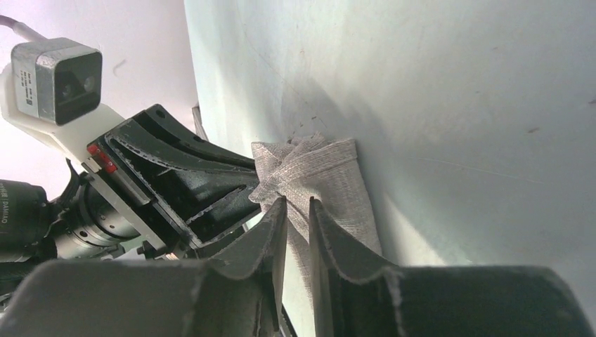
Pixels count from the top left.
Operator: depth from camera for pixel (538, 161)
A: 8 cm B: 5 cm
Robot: A: 8 cm
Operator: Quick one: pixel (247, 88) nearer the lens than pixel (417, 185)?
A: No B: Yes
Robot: A: No
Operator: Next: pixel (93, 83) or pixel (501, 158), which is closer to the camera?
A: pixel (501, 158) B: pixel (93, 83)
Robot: A: pixel (501, 158)
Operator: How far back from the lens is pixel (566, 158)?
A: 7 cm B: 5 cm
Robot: A: 7 cm
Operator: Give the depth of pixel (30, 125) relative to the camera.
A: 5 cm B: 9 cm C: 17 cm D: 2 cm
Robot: C: 17 cm
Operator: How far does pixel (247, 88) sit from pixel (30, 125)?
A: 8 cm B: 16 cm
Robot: B: 16 cm
